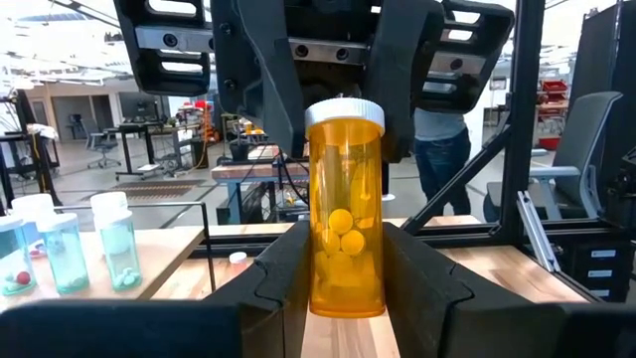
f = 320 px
camera range to the surface at column 109, row 65: 177.4 inches
depth separation the surface at column 391, row 76 to the surface at column 205, row 173: 181.8 inches
the surface at column 101, row 146 distance from lens: 188.1 inches
depth at the surface at column 394, row 233: 3.7 inches
z offset the surface at column 124, row 279 from the surface at column 262, row 54: 6.1 inches
the surface at column 124, row 279 to the surface at column 205, row 173 dist: 186.0 inches
